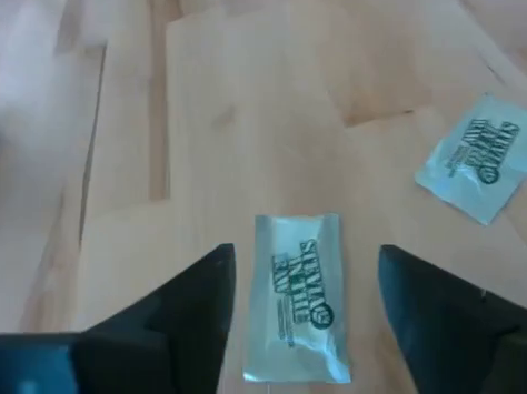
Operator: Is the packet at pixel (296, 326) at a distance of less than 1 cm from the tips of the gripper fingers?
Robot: Nope.
